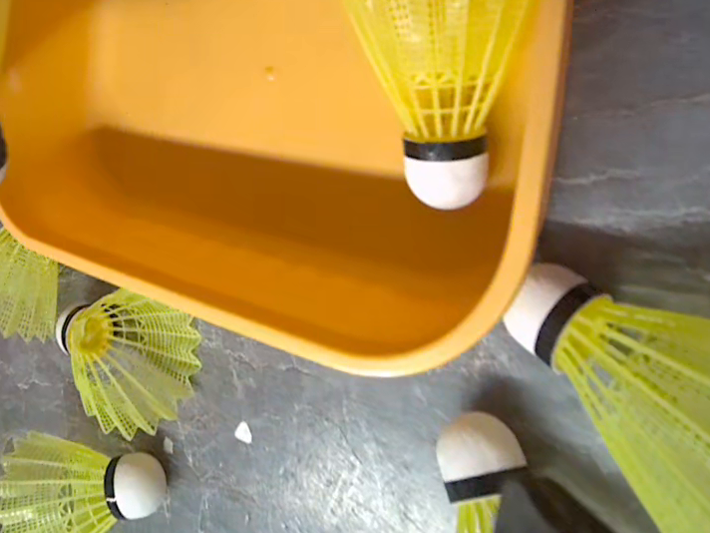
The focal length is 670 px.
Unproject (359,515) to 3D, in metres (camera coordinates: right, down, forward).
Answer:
(-0.003, 0.089, 0.294)

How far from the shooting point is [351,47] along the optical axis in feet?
0.86

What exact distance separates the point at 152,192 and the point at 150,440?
11.8 centimetres

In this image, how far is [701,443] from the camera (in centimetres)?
18.8

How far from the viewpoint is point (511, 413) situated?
10.30 inches

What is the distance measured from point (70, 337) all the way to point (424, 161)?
0.19 metres

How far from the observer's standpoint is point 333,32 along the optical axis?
0.27 meters

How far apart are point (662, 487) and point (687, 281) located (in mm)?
63

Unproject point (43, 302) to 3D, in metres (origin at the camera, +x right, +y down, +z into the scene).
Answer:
(-0.165, 0.020, 0.338)

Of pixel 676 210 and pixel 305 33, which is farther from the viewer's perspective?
pixel 305 33

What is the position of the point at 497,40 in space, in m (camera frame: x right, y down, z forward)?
(0.039, -0.062, 0.204)

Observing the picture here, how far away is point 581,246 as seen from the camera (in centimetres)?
24.3

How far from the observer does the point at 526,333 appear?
229mm

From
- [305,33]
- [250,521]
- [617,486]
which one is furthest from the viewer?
[250,521]

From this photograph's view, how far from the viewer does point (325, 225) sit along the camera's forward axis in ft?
0.91

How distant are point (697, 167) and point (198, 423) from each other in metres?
0.22

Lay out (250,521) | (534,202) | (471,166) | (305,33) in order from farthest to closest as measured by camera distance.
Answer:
(250,521) → (305,33) → (471,166) → (534,202)

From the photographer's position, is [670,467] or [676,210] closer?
[670,467]

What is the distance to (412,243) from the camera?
0.26m

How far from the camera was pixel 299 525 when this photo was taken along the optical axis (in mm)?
308

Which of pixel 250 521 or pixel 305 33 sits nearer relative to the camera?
pixel 305 33

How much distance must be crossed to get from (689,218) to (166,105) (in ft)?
0.68
